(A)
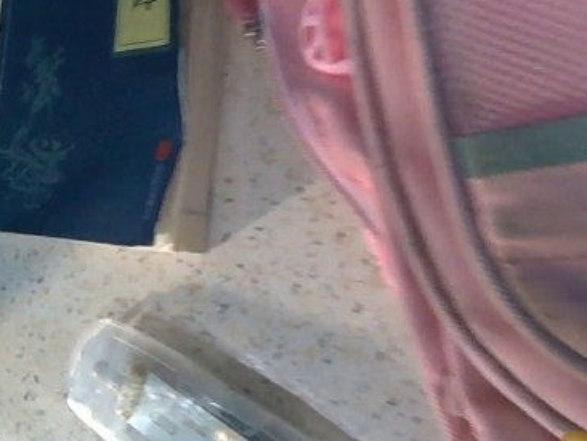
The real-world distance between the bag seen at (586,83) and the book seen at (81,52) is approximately 209 mm.
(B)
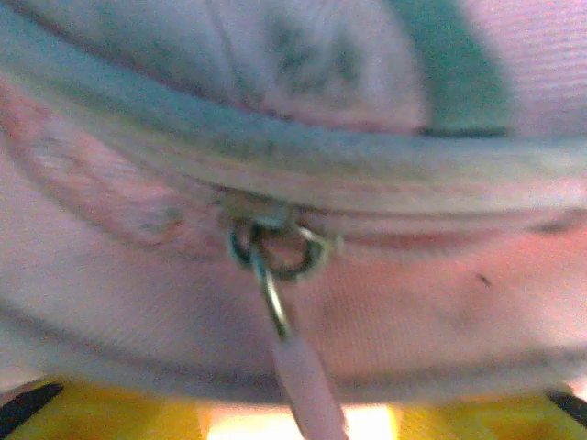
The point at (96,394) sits 62 mm from the camera.
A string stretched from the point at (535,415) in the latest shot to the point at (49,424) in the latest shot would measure 78 mm.
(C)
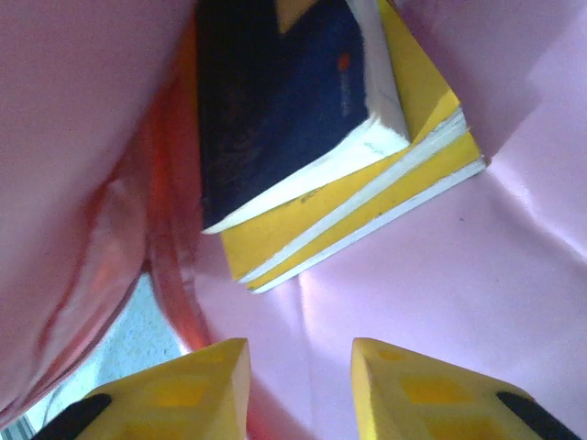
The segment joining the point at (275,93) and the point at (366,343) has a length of 131 mm.
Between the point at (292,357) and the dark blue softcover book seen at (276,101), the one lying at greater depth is the point at (292,357).
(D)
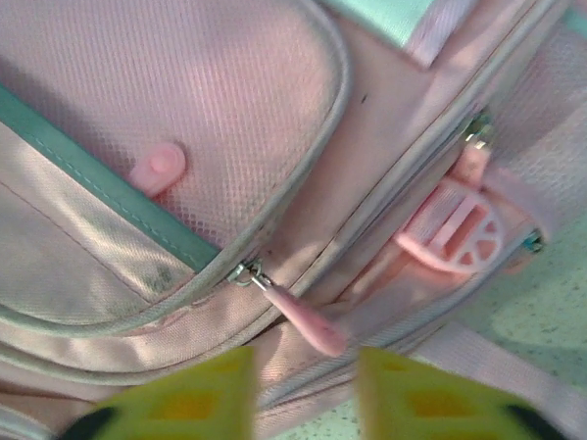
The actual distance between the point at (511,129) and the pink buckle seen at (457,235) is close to 48 mm.
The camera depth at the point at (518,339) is 190 mm.
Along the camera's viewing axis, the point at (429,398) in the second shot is 64 mm out.
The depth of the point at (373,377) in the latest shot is 73 mm.
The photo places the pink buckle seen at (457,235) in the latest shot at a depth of 151 mm.
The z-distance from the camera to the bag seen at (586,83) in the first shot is 124 mm.
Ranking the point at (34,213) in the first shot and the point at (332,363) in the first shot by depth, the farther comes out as the point at (34,213) in the first shot.
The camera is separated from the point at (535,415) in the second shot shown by 57 mm.
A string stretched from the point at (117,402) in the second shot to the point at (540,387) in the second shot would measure 73 mm.
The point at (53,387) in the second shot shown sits 64 mm from the camera.
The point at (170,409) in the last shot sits 71 mm from the camera.
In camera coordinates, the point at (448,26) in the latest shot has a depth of 132 mm.
